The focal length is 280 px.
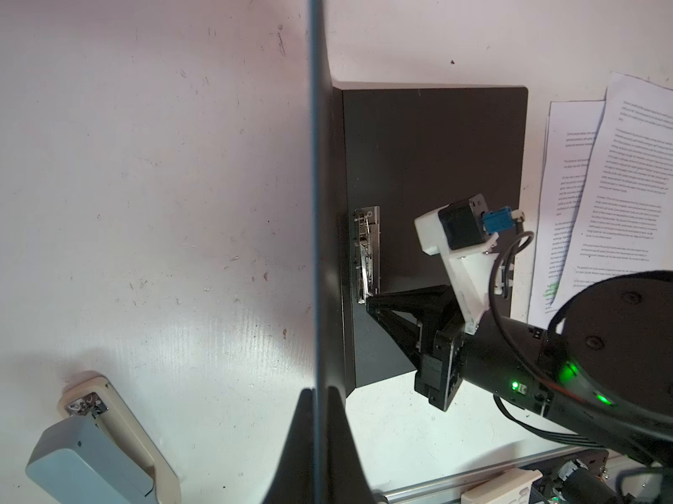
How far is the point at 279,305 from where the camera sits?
289mm

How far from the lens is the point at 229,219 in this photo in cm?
25.3

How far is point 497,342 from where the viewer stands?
8.61 inches

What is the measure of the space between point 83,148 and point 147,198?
0.183 feet

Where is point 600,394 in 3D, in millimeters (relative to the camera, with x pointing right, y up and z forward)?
(124, -63, 147)

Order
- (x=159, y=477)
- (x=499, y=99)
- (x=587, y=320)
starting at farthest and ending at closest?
(x=499, y=99), (x=159, y=477), (x=587, y=320)

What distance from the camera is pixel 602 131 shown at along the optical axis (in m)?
0.402

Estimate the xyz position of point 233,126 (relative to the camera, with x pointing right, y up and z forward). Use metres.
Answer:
(-0.091, 0.103, 0.238)

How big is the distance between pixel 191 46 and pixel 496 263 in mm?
283

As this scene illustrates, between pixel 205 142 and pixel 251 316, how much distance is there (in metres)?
0.159

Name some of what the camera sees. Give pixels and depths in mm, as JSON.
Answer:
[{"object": "metal spine clip", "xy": [366, 253], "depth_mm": 311}, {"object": "files", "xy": [626, 196], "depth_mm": 447}]

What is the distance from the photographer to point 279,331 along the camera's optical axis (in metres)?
0.294

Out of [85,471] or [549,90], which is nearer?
[85,471]

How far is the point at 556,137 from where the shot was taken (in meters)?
0.377

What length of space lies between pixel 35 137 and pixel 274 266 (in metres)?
0.209

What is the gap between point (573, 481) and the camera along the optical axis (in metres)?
0.514

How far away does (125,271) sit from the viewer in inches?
9.09

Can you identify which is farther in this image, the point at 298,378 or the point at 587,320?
the point at 298,378
